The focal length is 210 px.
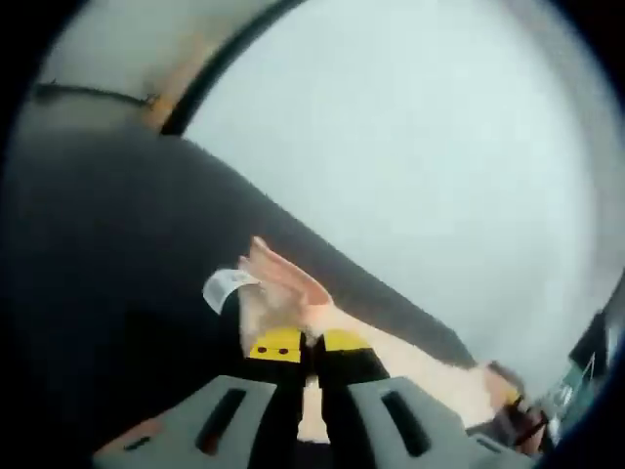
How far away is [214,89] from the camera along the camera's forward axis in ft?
1.39

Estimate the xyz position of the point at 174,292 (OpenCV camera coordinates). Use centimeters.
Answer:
(-11.1, 4.5, 12.7)

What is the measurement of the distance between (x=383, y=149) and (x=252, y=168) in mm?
341

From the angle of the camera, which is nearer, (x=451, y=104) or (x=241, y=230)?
(x=241, y=230)

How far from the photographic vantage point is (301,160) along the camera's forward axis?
0.49 meters

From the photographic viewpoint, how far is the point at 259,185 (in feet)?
1.70

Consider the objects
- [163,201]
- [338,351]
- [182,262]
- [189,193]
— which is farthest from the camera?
[189,193]

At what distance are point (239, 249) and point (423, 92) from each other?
0.59 metres

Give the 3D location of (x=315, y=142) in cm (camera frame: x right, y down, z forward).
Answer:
(-0.6, -22.7, 47.9)

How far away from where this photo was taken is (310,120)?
46.2cm

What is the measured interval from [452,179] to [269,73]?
583 mm

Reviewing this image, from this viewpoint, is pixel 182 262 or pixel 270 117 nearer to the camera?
pixel 182 262

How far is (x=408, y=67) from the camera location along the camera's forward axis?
39.6cm

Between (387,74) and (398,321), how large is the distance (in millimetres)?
611

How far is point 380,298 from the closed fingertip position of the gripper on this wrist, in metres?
0.36

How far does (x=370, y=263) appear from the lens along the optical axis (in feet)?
1.87

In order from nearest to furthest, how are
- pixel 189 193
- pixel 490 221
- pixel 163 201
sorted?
1. pixel 163 201
2. pixel 189 193
3. pixel 490 221

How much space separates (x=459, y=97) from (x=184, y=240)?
2.395ft

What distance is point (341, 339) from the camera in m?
0.09

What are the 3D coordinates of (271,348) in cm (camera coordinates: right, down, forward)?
(-2.1, 5.1, 8.1)

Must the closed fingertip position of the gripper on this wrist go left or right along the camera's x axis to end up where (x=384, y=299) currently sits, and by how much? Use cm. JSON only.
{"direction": "right", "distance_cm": 15.7}

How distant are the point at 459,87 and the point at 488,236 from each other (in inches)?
19.22

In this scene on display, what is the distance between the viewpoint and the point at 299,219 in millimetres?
541

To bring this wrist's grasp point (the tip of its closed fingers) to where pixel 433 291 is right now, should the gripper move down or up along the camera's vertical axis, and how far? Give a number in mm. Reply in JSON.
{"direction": "down", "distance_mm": 140}

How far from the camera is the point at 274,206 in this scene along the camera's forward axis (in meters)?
0.49

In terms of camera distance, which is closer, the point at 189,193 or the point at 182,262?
the point at 182,262

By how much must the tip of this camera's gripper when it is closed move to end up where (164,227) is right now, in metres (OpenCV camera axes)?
(-0.156, -0.057, 0.047)
